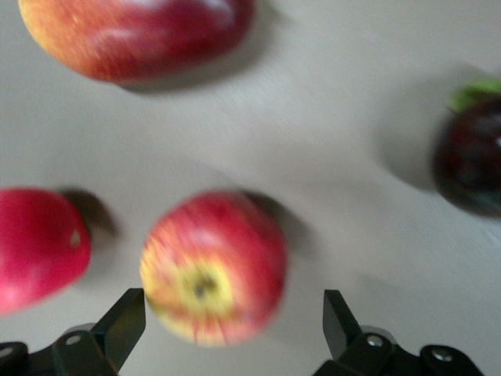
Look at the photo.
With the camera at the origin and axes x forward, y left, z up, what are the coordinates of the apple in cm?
(13.3, 1.7, -3.4)
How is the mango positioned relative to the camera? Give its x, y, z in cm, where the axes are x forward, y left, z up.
(12.9, 5.0, 6.6)
